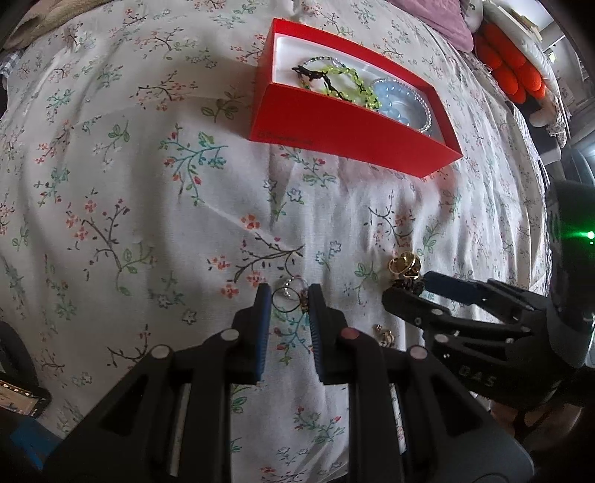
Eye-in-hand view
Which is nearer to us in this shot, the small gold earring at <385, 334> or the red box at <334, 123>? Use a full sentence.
Looking at the small gold earring at <385, 334> and the red box at <334, 123>, the camera sits closer to the red box.

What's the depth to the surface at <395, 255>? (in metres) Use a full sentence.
The estimated depth of the surface at <395, 255> from the camera is 0.172 metres.

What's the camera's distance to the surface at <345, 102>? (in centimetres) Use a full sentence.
The surface at <345, 102> has a depth from the camera of 11.4 centimetres.

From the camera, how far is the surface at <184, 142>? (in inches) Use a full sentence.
The surface at <184, 142> lies at roughly 5.1 inches from the camera.

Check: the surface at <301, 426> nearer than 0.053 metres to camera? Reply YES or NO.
NO.

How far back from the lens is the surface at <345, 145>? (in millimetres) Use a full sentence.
The surface at <345, 145> sits 158 millimetres from the camera.

